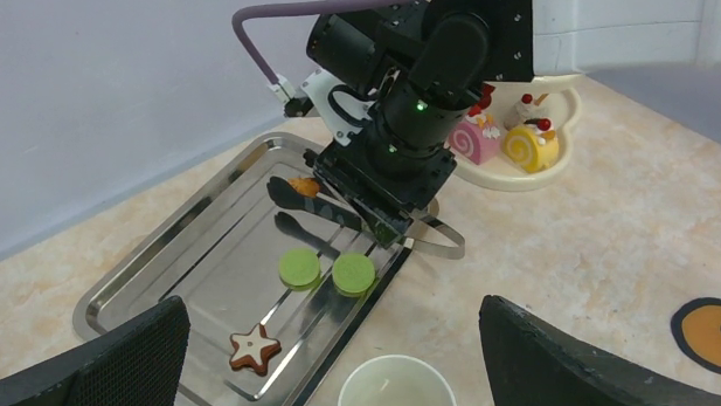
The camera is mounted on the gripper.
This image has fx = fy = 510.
tool tip to the steel tray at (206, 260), distance please
I need it in inches. Number only.
16.8
